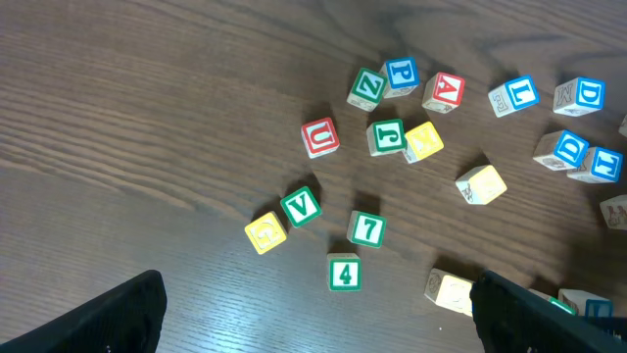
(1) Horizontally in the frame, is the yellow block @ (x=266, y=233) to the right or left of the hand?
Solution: left
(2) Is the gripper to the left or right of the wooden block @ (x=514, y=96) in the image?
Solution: left
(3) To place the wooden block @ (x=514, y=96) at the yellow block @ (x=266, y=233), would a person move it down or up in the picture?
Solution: down
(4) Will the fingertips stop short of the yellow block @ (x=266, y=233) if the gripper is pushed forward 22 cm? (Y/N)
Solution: N
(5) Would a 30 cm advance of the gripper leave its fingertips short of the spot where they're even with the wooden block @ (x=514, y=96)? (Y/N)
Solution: N
